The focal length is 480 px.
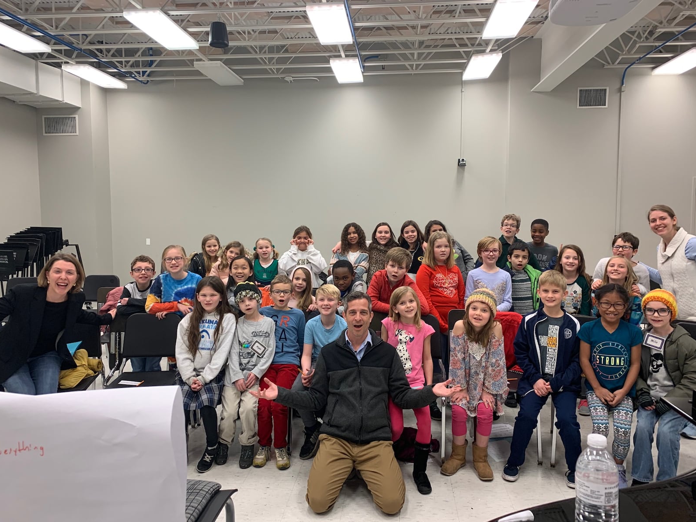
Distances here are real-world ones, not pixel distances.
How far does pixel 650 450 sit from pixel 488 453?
99cm

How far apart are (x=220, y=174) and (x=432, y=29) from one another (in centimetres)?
422

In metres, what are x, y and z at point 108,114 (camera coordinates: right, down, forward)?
(-4.34, -2.65, 8.65)

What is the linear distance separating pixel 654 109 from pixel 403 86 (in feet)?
13.1

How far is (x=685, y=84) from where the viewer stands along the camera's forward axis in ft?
24.7

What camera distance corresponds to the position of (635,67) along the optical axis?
24.8 ft

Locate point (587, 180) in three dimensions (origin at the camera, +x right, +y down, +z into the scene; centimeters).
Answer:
(384, -129, 767)

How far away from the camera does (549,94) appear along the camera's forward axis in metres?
7.63

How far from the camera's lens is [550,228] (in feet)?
25.4

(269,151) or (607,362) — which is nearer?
(607,362)

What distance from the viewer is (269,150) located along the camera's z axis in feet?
27.5

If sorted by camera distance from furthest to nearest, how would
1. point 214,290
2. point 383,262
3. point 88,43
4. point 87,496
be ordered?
point 88,43
point 383,262
point 214,290
point 87,496

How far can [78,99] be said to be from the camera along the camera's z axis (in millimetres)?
8266

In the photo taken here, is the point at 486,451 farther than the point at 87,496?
Yes

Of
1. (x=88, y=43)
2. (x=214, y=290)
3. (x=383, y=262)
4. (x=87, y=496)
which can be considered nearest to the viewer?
(x=87, y=496)

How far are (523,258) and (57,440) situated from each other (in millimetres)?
3956

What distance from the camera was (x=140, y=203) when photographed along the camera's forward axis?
863 cm

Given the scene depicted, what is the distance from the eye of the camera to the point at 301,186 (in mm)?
8359

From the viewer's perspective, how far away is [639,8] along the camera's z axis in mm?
4383

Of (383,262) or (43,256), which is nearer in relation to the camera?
(383,262)

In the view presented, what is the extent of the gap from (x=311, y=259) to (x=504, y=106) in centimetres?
476

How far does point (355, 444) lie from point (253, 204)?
6.28 meters

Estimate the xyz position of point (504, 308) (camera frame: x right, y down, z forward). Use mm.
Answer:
(1266, 383, 3859)
